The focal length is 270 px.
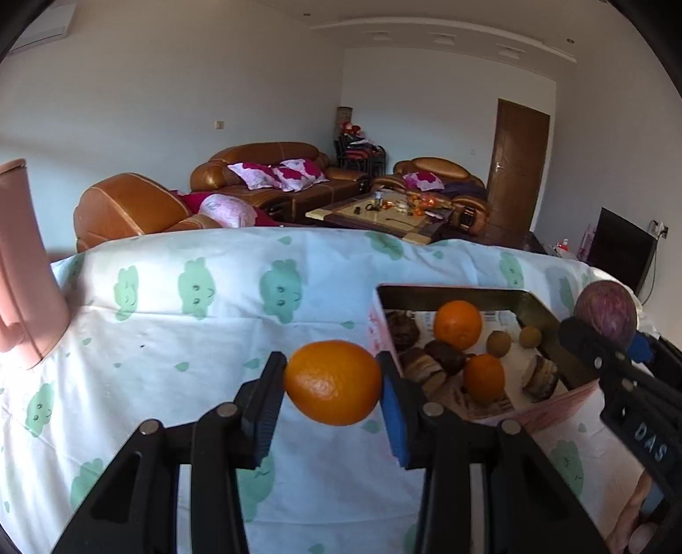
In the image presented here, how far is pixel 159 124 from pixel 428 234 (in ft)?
7.757

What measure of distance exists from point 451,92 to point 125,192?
4.374 meters

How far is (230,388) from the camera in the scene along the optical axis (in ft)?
0.582

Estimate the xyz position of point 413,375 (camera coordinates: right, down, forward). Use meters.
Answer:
(0.050, 0.066, 0.169)

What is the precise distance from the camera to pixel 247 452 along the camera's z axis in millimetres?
59

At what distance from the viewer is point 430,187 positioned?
10.515ft

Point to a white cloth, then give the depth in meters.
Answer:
[206, 307], 0.249 meters

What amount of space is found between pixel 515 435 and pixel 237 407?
90 millimetres

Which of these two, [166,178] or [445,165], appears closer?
[166,178]

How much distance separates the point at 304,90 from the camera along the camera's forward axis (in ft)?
10.335

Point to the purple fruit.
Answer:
(605, 317)

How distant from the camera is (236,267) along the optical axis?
0.843ft

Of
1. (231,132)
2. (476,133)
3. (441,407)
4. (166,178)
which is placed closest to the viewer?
(441,407)

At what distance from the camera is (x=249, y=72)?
2258 millimetres

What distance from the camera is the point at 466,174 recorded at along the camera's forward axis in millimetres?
3385

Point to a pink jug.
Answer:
(18, 272)

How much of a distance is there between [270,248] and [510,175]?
4463mm

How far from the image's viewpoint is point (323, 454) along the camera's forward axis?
0.141 m

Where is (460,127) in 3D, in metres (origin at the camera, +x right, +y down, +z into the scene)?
(1.869, -2.344, 3.414)

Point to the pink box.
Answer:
[570,397]
